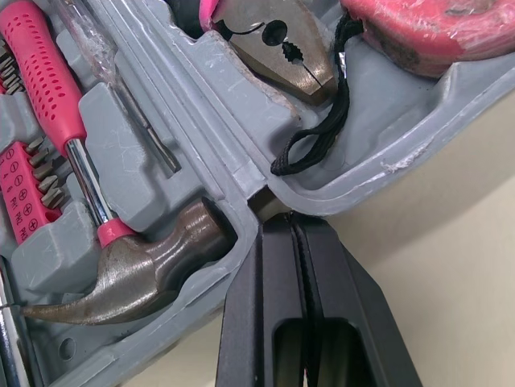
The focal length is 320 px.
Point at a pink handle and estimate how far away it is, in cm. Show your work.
Position in the image: (54, 93)
Edge pixels: (26, 85), (67, 67)
Apparent size = √((67 − 26)² + (85 − 67)²) = 45 px
Actual size ≈ 2.1 cm
Distance from the camera = focal length × actual size ÷ apparent size = 320 × 2.1 ÷ 45 = 14.9 cm
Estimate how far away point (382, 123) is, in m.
0.099
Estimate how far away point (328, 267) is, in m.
0.069
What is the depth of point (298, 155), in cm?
10.1
